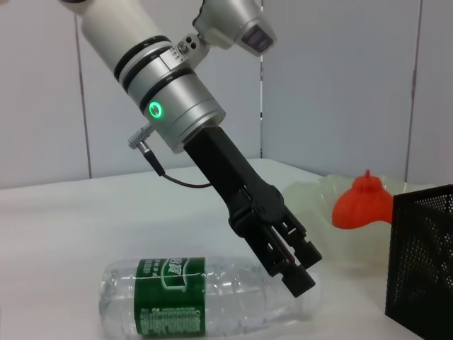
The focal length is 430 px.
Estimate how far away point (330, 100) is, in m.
0.83
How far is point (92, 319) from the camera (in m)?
0.38
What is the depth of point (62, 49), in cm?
79.2
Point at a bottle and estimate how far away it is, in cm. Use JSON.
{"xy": [199, 305], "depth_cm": 33.0}
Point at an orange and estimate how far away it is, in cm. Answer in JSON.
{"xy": [364, 202], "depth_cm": 52.2}
